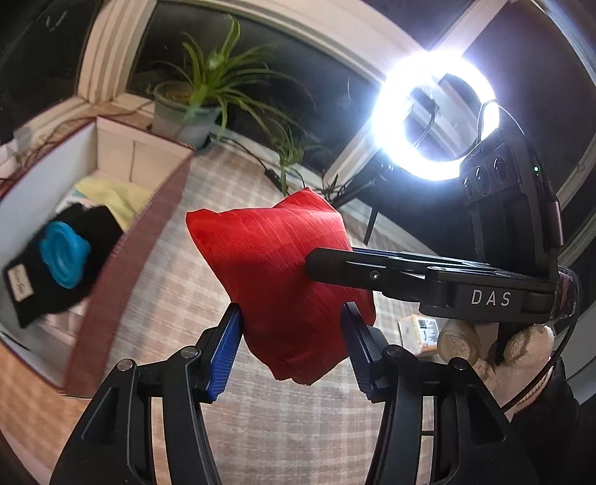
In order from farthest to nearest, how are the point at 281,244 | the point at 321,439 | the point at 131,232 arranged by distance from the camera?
the point at 321,439, the point at 131,232, the point at 281,244

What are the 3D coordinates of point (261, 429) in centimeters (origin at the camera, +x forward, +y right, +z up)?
(19.8, -3.8, -20.6)

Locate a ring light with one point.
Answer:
(435, 119)

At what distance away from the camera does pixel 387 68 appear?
0.33 meters

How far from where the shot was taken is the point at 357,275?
3.78 inches

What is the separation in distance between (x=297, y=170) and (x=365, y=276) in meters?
0.51

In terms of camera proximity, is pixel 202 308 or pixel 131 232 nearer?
pixel 131 232

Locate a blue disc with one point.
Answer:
(63, 249)

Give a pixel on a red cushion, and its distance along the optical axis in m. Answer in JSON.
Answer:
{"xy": [275, 257], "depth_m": 0.105}

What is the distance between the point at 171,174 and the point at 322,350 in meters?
0.23

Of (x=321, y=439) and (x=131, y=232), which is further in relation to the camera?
(x=321, y=439)

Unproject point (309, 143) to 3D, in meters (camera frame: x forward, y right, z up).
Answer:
(0.516, 0.037, 0.254)

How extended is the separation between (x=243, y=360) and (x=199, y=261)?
143 mm

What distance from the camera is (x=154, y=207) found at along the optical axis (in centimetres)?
20.5

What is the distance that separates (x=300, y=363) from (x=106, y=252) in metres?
0.22

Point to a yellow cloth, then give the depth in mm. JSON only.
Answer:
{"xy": [111, 194], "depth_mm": 216}

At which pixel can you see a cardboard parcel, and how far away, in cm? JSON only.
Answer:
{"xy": [417, 328], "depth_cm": 38.8}

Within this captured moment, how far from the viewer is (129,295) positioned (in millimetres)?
206

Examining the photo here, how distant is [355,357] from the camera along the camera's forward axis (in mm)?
85

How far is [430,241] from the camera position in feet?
2.46

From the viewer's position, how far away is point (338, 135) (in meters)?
0.51

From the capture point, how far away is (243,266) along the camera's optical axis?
0.335 ft
